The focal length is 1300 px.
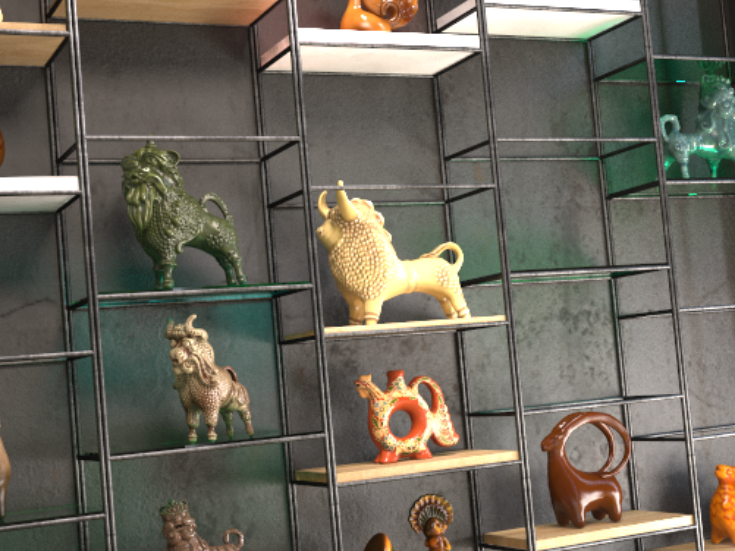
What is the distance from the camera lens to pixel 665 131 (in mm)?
3719

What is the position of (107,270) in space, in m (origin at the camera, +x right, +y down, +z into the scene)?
(-0.60, -0.01, 3.02)

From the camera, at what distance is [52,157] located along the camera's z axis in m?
2.99

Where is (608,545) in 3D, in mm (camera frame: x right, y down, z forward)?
(653, 735, 3489)

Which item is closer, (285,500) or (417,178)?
(285,500)

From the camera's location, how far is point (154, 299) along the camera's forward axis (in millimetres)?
2984

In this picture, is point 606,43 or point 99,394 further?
point 606,43

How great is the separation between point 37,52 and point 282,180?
66cm

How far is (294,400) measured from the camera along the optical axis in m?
3.17

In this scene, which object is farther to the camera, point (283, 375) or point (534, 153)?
point (534, 153)

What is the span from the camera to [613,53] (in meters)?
3.67

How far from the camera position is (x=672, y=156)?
3532 mm

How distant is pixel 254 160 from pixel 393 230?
407 millimetres

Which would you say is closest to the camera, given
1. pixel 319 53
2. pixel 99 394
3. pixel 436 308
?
pixel 99 394

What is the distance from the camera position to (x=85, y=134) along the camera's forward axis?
109 inches

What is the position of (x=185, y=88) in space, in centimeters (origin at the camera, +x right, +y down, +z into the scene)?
(-43, -45, 314)

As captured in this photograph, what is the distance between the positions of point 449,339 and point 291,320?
1.44 ft

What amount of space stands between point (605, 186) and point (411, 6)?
781mm

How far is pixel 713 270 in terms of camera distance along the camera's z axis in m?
3.74

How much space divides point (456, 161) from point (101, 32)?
963 millimetres

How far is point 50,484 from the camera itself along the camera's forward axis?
2914mm

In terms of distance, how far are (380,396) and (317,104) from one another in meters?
0.76

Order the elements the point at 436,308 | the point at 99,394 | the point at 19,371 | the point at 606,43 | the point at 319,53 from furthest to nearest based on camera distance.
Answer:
1. the point at 606,43
2. the point at 436,308
3. the point at 319,53
4. the point at 19,371
5. the point at 99,394
